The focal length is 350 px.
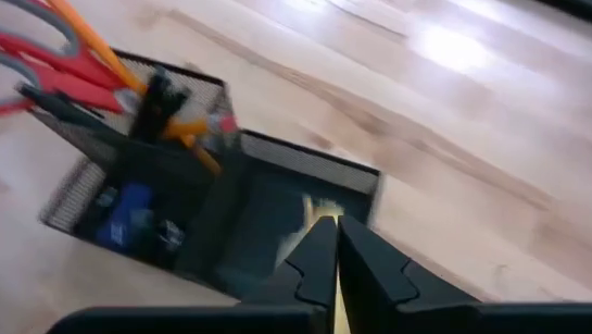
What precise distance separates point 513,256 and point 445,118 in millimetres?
128

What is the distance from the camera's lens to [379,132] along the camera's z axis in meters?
0.309

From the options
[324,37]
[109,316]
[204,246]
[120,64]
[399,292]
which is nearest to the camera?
[109,316]

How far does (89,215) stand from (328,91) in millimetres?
223

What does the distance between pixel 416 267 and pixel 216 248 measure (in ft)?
0.683

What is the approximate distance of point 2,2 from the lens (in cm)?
37.4

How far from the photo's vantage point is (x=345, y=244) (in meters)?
0.088

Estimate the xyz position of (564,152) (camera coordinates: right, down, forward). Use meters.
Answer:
(0.236, -0.013, 0.300)

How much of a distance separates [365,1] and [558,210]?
27.3cm

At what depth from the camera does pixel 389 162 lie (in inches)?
11.65

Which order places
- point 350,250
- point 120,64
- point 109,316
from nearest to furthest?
point 109,316, point 350,250, point 120,64

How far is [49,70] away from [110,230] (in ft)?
0.393

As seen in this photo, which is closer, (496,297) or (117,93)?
(117,93)

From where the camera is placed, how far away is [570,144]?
303 millimetres

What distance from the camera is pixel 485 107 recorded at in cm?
32.0

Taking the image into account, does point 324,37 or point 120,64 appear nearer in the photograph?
point 120,64

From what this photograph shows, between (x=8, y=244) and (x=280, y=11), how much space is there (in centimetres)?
31.4

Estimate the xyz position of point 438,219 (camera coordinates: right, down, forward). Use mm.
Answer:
(113, 41, 275)

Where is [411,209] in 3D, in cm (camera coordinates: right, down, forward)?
(9.2, 3.4, 27.8)

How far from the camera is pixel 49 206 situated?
28.1cm

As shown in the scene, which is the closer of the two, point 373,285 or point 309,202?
point 373,285

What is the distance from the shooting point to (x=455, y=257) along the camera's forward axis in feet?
0.858

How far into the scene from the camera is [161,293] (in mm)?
252
